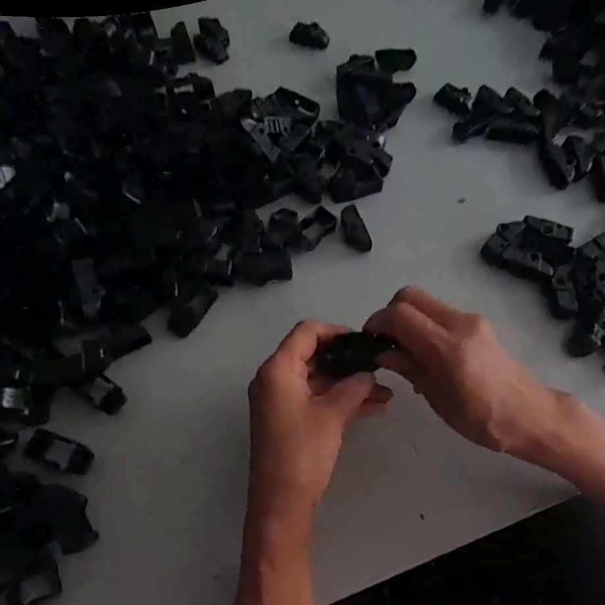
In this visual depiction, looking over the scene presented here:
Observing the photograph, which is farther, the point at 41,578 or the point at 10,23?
the point at 10,23

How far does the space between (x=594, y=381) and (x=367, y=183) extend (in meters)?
0.260

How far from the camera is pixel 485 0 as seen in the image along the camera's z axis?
0.568m

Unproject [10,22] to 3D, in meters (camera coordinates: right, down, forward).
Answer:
(-0.338, -0.324, 0.534)

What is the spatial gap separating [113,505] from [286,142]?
1.133 feet

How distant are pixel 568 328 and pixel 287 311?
0.233 meters

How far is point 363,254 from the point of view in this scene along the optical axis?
1.343ft

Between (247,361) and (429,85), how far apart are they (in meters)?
0.368

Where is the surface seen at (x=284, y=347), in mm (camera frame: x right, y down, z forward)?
(-11, 29, 289)

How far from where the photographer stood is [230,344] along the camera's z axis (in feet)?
1.168

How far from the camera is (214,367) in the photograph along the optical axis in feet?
1.132

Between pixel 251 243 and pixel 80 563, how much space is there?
27.0 centimetres

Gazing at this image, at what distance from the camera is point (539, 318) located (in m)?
0.385

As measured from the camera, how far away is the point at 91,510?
319 millimetres

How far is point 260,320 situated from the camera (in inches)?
14.53

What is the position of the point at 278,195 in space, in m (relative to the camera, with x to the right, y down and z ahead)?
(-0.022, -0.100, 0.425)

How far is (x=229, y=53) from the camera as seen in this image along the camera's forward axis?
53.3cm

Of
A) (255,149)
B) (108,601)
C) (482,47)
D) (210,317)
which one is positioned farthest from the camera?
(482,47)

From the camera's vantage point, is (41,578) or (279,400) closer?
(279,400)

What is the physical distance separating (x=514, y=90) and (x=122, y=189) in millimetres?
407

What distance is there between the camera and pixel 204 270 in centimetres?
39.0

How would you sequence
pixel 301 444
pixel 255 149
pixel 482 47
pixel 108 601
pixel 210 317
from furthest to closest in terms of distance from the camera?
pixel 482 47, pixel 255 149, pixel 210 317, pixel 108 601, pixel 301 444

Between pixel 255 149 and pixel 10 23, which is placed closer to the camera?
pixel 255 149
